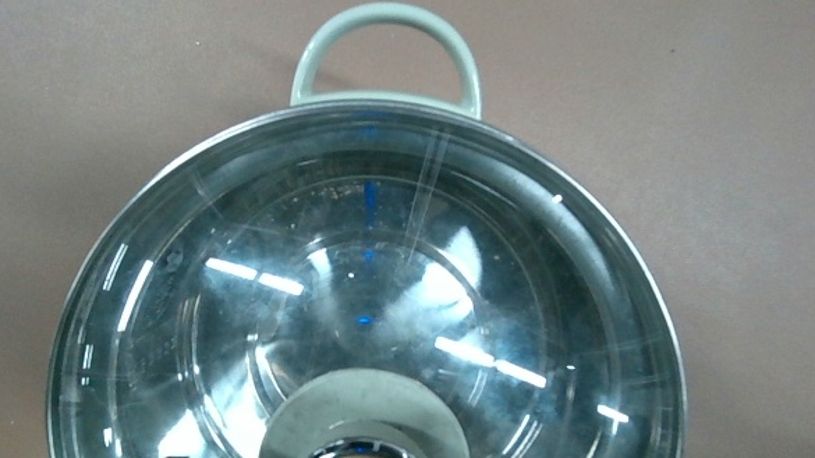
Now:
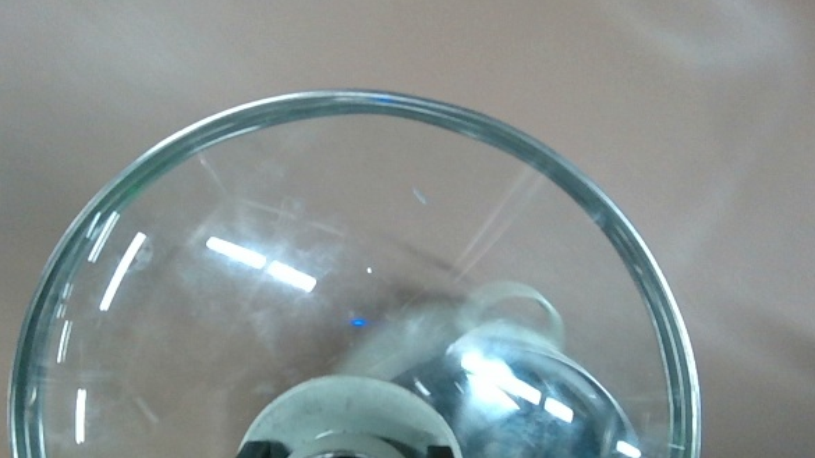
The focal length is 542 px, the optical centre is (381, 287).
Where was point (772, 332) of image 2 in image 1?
out of view
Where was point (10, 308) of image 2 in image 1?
out of view
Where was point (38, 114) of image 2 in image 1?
out of view
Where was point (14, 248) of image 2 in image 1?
out of view
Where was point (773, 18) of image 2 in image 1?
out of view
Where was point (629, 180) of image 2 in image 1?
out of view
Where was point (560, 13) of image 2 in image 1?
out of view
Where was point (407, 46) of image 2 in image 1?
out of view
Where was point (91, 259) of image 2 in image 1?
moved
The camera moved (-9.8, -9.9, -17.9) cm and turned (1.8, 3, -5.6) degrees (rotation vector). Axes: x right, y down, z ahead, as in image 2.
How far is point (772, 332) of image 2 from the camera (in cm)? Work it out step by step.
Match in image 1: out of view, so can't triangulate
Depth ~ 50.9 cm
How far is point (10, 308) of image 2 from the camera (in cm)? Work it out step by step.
Match in image 1: out of view, so can't triangulate
Depth ~ 48.3 cm
